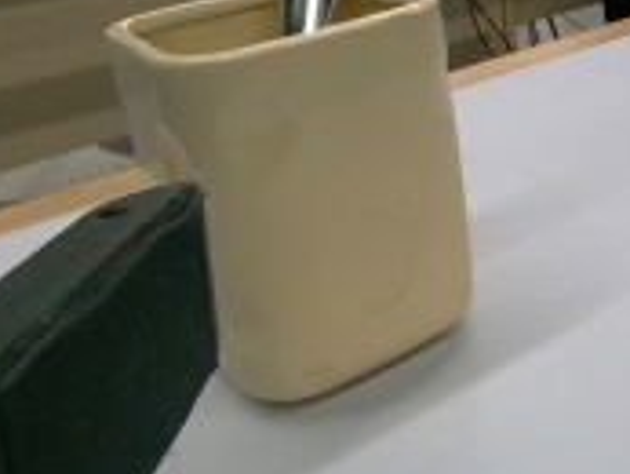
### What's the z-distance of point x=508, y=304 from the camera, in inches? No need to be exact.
approximately 11 in

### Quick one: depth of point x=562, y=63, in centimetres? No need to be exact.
approximately 50 cm

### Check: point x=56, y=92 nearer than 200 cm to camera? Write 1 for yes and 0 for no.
1

